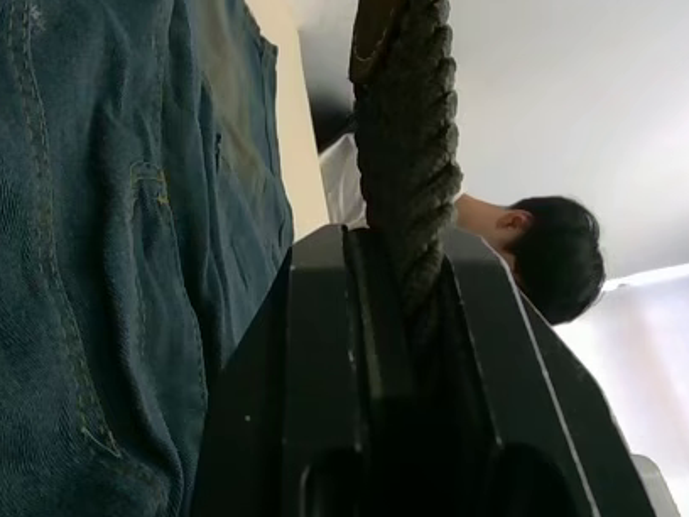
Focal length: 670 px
**Question:** Estimate depth: the belt at (412, 102).
**Answer:** Roughly 7.7cm.

**Question:** What distance separates pixel (171, 75) from the camera?
**Answer:** Roughly 30.9cm.

**Question:** Measure the straight-line distance from pixel (235, 392) to the belt at (412, 102).
**Answer:** Roughly 3.8cm.

**Question:** Compared with pixel (178, 284), is pixel (411, 391) closer to the camera? Reply YES or NO.
**Answer:** YES.

**Question:** Under 10cm from the camera, pixel (235, 392)? Reply YES or NO.
**Answer:** YES.

**Question:** Let me know the depth of pixel (166, 242).
**Answer:** Roughly 26.4cm.

**Question:** what depth is pixel (390, 374) at
**Answer:** Roughly 6.5cm.

**Question:** How far would I have to move to get from pixel (390, 374) to pixel (171, 75) in a straight line?
**Answer:** Roughly 27.6cm.

